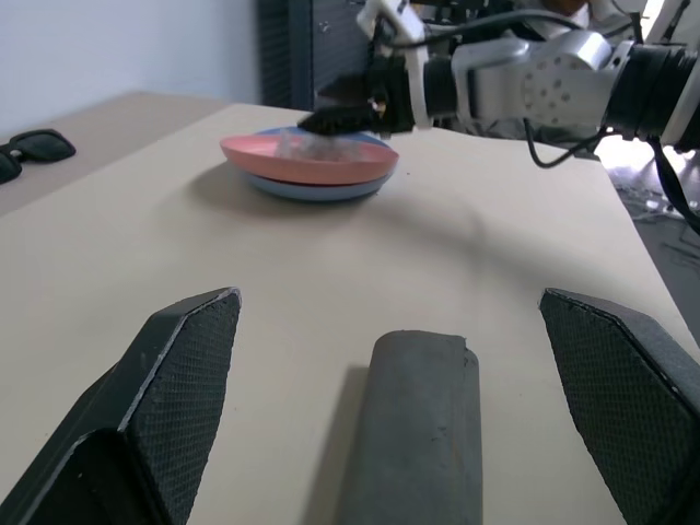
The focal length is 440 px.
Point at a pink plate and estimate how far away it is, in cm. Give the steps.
Pixel: (244, 155)
Endpoints: (226, 155), (392, 167)
Apparent size = sqrt((392 - 226)^2 + (167 - 155)^2) = 166 px
True size ≈ 16.8 cm
Distance = focal length * true size / apparent size = 440 * 16.8 / 166 = 44.5 cm
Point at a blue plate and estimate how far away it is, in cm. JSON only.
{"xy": [298, 191], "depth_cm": 43.5}
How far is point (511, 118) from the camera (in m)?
0.361
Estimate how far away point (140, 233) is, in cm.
38.9
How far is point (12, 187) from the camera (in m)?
0.458
